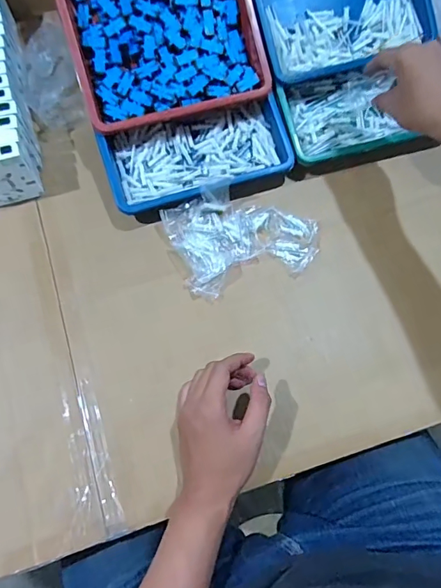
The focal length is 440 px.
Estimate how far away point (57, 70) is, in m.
0.583
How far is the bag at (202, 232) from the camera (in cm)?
54.7
